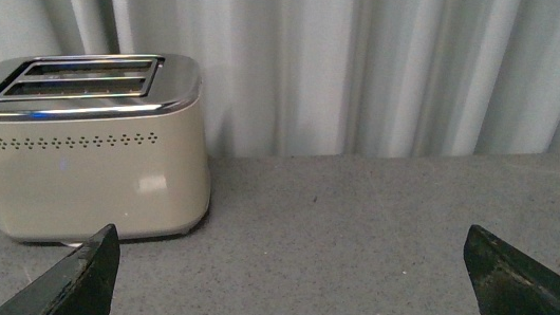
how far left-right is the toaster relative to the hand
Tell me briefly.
17.1 cm left or so.
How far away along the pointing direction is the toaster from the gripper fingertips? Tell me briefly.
Roughly 27.9 cm.
